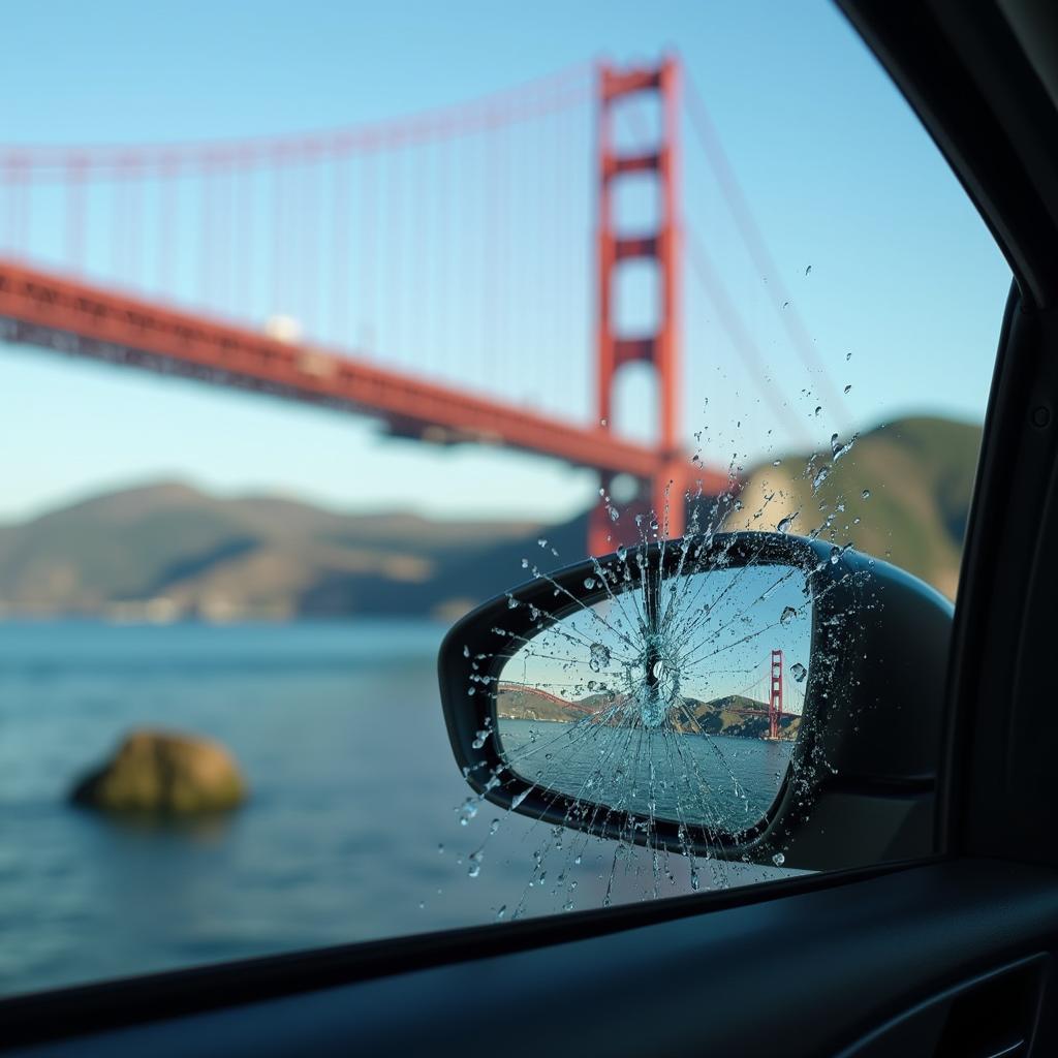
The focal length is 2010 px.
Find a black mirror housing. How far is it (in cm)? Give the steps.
Position in the image: (841, 702)
Opposite edges: (439, 672), (938, 722)
Size in the image = √((938 - 439)² + (722 - 672)²) = 501 px
Physical size ≈ 24.3 cm
Distance from the camera = focal length × physical size / size in the image = 2010 × 24.3 / 501 = 97.5 cm
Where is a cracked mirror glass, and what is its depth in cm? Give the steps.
Position in the image: (665, 697)
Opposite edges: (502, 748), (809, 651)
Size in the image = √((809 - 502)² + (748 - 651)²) = 322 px
Physical size ≈ 15.4 cm
Distance from the camera = focal length × physical size / size in the image = 2010 × 15.4 / 322 = 96.1 cm
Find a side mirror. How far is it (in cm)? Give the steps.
Position in the image: (710, 702)
Opposite edges: (443, 685), (938, 714)
Size in the image = √((938 - 443)² + (714 - 685)²) = 496 px
Physical size ≈ 23.8 cm
Distance from the camera = focal length × physical size / size in the image = 2010 × 23.8 / 496 = 96.4 cm
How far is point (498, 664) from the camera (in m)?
0.988
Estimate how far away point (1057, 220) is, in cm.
93.4
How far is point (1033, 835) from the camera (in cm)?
98.6
